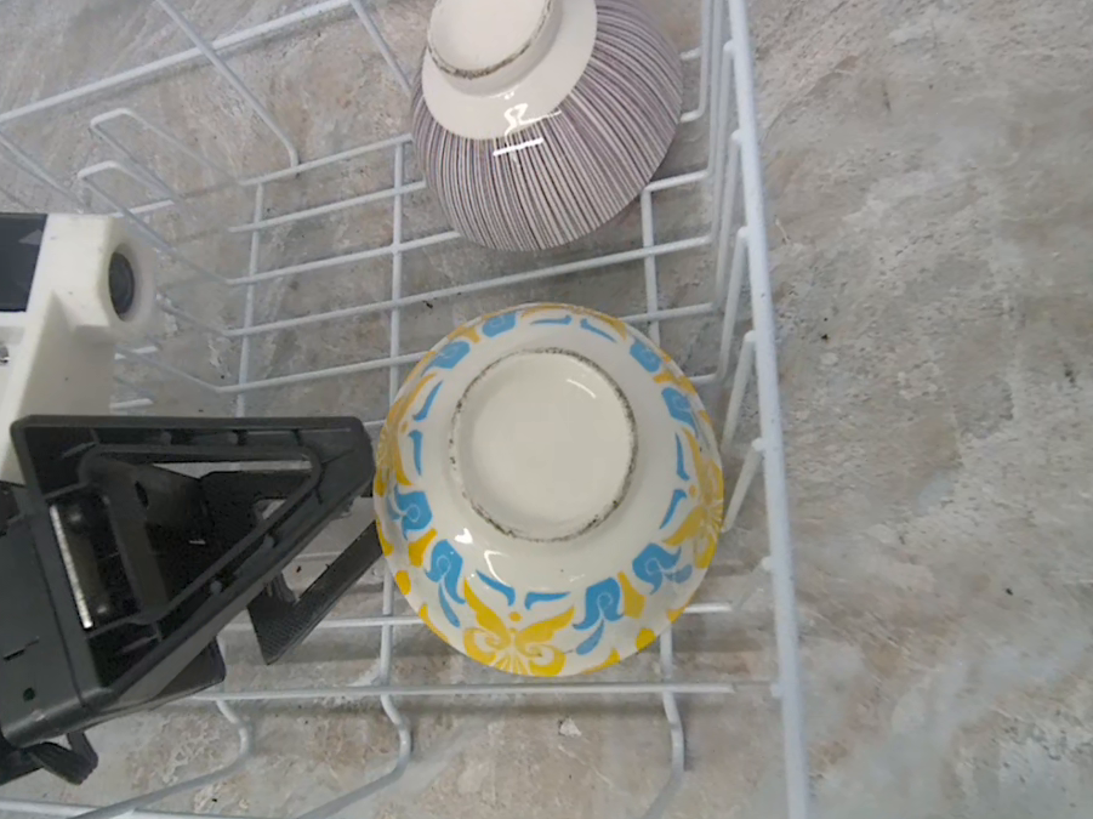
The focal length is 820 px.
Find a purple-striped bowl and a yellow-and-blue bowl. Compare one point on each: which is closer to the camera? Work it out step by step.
Purple-striped bowl: at (546, 108), depth: about 28.7 cm
Yellow-and-blue bowl: at (546, 487), depth: about 23.2 cm
Depths: 23.2 < 28.7
Closer to the camera: yellow-and-blue bowl
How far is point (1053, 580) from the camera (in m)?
0.260
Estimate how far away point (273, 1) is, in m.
0.459
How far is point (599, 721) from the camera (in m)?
0.305
